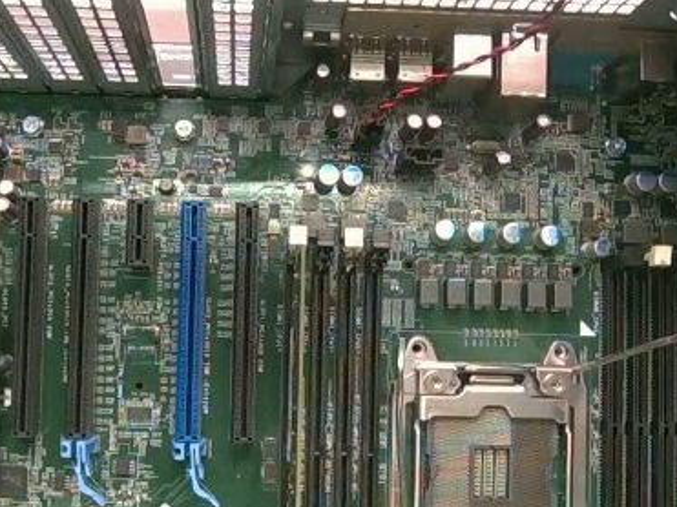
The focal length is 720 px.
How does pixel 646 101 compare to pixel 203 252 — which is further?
pixel 646 101

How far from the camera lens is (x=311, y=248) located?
27.5cm

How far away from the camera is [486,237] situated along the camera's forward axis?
290mm

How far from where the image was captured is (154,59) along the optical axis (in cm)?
24.9

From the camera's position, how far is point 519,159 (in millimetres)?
298

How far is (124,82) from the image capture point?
269 millimetres

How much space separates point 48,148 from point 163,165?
0.146 feet

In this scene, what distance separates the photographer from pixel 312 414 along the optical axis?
27.0cm

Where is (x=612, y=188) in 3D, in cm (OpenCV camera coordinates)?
(10.7, -2.5, 30.1)

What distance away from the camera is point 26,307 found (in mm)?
257

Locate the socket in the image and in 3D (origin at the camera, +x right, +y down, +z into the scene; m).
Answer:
[489,475], at (0.058, 0.085, 0.276)

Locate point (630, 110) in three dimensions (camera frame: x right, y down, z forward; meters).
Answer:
(0.116, -0.056, 0.308)

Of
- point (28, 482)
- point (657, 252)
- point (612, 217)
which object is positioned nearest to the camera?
point (28, 482)

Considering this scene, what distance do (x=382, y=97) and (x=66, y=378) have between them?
0.16 m

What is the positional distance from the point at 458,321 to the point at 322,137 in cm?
8.9

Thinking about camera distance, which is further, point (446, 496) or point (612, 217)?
point (612, 217)

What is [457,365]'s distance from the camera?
0.914 ft

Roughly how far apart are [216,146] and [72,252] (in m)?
0.07
